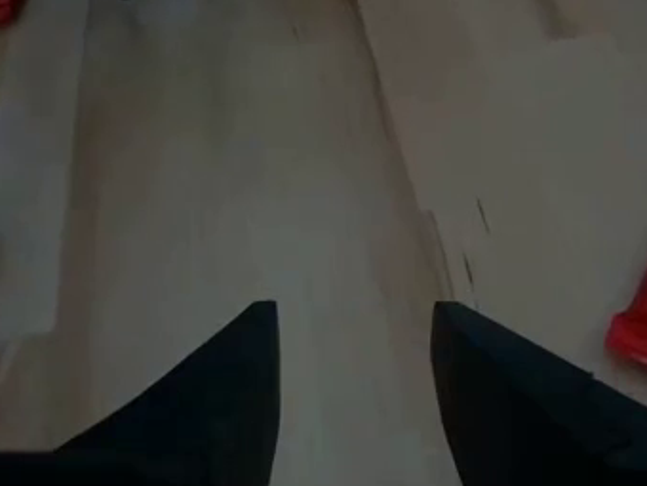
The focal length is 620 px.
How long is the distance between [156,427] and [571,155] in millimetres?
196

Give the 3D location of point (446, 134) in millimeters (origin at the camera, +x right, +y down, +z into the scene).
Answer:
(47, -41, 236)

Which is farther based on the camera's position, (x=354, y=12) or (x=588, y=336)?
(x=354, y=12)

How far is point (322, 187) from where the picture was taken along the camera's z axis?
0.23 metres

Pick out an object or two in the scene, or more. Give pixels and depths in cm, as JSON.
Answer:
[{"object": "desk", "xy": [263, 161], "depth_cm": 24.6}]

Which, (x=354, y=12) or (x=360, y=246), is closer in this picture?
(x=360, y=246)

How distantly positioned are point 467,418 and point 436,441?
9.6 cm

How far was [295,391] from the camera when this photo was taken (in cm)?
19.6

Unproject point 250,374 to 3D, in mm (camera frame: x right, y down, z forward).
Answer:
(-9, 16, 76)

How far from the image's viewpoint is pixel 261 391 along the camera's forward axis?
0.08 meters

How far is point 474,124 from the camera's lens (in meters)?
0.24

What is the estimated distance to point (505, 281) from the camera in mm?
202

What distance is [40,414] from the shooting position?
208 millimetres

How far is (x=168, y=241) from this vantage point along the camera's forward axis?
235 millimetres

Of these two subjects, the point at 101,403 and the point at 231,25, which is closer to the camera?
the point at 101,403

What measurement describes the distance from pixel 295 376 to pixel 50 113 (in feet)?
0.60

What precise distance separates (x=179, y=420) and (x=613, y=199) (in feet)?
0.61

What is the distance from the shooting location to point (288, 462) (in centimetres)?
18.5
